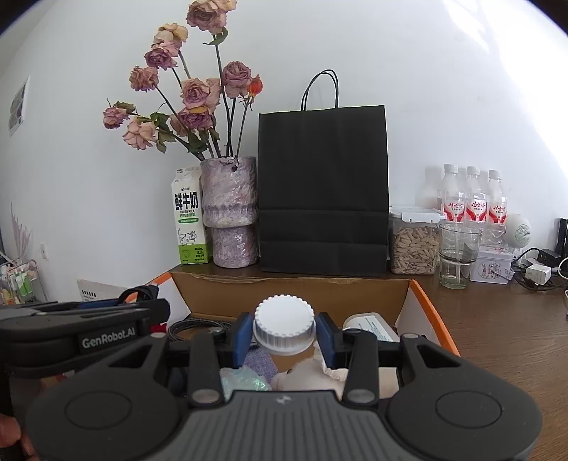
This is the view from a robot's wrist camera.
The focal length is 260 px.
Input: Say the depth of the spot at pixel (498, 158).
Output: 438 mm.
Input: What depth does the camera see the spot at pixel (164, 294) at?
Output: 330 mm.
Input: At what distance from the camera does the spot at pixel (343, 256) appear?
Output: 499 mm.
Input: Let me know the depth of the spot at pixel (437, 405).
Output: 47 mm.
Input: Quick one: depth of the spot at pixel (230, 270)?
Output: 572 mm.
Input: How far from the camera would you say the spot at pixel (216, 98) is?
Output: 408 mm.
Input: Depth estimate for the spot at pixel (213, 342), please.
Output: 86 mm.
